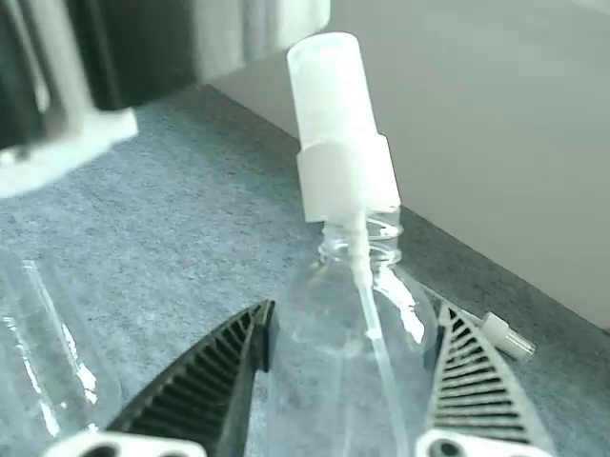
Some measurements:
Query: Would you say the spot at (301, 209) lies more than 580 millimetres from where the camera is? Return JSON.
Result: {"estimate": false}
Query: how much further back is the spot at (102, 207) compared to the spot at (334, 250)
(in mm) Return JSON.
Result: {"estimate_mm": 233}
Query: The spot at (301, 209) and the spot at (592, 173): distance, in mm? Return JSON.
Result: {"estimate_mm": 268}
